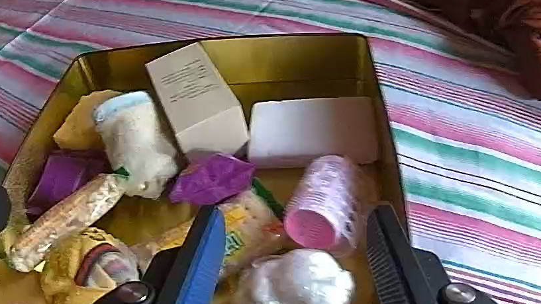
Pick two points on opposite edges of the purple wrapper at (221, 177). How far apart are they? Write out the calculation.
Real span ≈ 5.3 cm
Opposite edges: (172, 184), (253, 174)
Span in the image = √((253 − 172)² + (184 − 174)²) = 82 px
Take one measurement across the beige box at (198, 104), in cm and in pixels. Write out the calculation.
Real span ≈ 5.1 cm
Opposite edges: (166, 118), (231, 91)
Span in the image = √((231 − 166)² + (118 − 91)²) = 70 px
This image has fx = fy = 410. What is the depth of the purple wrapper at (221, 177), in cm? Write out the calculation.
Distance from the camera = focal length × real span ÷ span in the image = 410 × 5.3 ÷ 82 = 26.5 cm
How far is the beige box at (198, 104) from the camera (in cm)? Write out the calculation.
Distance from the camera = focal length × real span ÷ span in the image = 410 × 5.1 ÷ 70 = 29.9 cm
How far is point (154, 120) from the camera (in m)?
0.280
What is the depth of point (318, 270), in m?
0.201
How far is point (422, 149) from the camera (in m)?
0.311
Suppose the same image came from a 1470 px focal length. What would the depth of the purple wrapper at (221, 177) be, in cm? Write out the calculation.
Distance from the camera = focal length × real span ÷ span in the image = 1470 × 5.3 ÷ 82 = 95.0 cm
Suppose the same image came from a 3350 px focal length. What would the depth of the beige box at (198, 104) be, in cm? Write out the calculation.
Distance from the camera = focal length × real span ÷ span in the image = 3350 × 5.1 ÷ 70 = 244.1 cm
